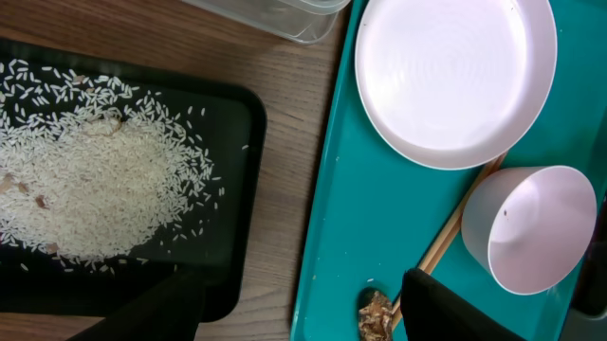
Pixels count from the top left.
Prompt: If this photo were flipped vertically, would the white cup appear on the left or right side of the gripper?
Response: right

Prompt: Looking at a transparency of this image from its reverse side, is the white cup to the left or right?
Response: left

